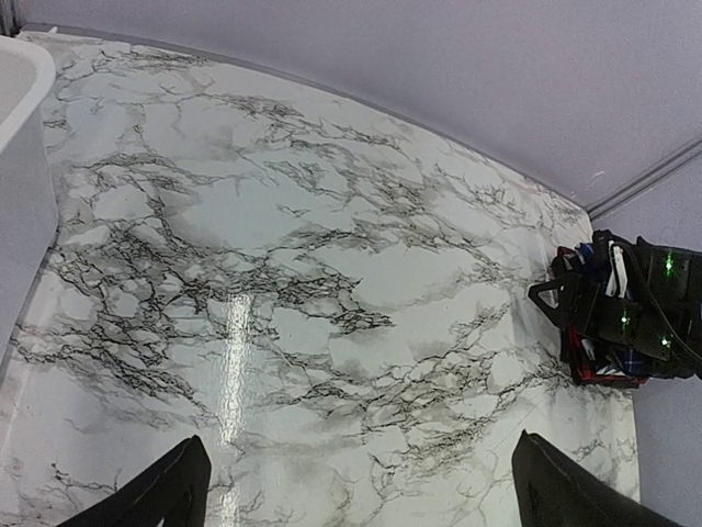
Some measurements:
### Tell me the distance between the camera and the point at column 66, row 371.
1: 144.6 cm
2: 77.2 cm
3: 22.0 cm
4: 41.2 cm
3: 22.0 cm

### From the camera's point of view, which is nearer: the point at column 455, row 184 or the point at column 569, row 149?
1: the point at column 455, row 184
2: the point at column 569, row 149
1: the point at column 455, row 184

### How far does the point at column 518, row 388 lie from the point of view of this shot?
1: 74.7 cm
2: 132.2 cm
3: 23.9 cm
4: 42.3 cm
4: 42.3 cm

